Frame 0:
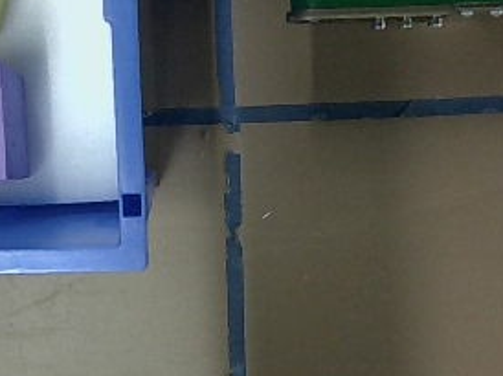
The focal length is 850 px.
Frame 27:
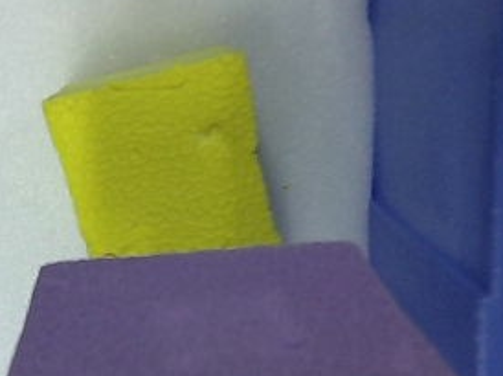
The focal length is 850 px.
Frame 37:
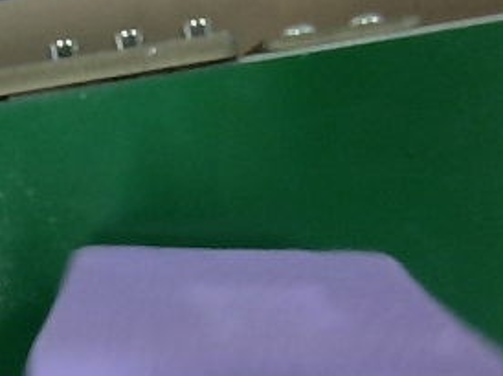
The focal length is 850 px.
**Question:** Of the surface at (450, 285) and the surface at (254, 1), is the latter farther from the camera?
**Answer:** Yep.

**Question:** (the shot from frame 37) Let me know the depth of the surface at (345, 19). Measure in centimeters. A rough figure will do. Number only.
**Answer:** 25

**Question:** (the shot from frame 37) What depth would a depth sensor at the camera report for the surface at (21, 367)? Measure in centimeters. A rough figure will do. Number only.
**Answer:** 17

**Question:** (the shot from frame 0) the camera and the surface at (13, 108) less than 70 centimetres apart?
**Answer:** Yep.

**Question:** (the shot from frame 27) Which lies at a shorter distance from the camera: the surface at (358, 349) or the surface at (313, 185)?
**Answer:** surface at (358, 349)

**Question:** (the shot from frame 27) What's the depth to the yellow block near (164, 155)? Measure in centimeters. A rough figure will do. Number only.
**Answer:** 24

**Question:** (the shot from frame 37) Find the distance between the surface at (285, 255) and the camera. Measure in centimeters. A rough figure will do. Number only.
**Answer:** 17

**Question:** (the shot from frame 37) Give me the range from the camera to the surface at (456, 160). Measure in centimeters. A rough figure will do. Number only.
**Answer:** 18

